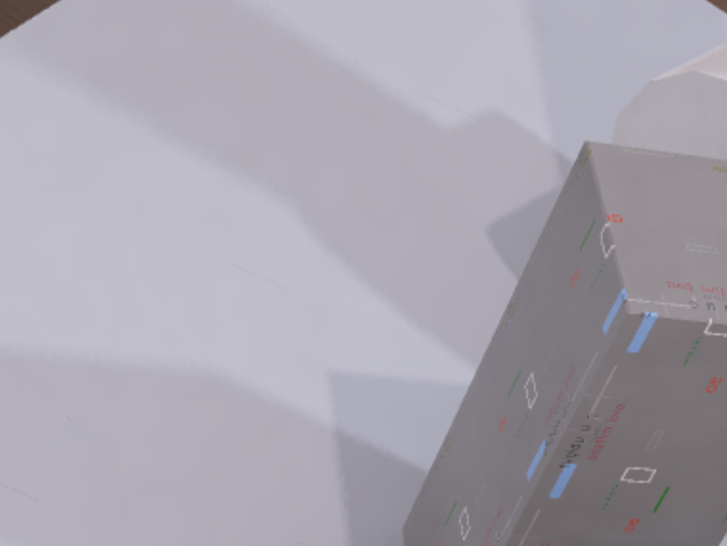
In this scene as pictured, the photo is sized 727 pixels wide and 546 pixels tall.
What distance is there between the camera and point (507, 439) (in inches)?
29.63

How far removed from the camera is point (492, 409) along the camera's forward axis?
77.1cm

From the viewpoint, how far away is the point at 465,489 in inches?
31.04

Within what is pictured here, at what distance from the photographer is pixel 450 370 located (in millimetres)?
920
